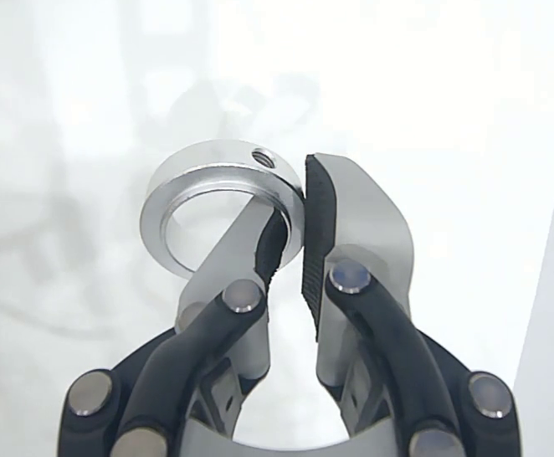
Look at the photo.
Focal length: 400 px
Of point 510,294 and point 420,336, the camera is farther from point 510,294.
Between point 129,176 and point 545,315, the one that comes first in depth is point 129,176.
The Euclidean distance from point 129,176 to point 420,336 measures 13.6 centimetres.
